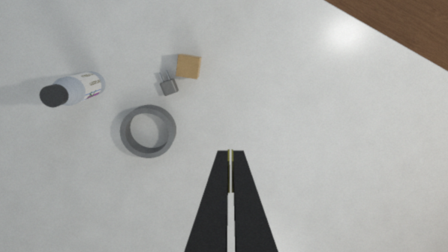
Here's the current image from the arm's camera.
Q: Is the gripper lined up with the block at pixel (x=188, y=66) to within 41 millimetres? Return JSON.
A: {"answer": false}
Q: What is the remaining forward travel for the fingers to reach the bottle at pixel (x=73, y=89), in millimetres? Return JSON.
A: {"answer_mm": 224}
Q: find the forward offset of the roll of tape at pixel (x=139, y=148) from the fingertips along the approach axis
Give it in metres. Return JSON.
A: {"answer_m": 0.303}
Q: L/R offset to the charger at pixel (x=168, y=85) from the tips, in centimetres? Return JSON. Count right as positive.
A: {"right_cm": -10.7}
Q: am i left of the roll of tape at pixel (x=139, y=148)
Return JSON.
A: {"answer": false}
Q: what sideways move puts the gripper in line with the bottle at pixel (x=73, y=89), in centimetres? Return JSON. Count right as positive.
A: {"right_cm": -22.4}
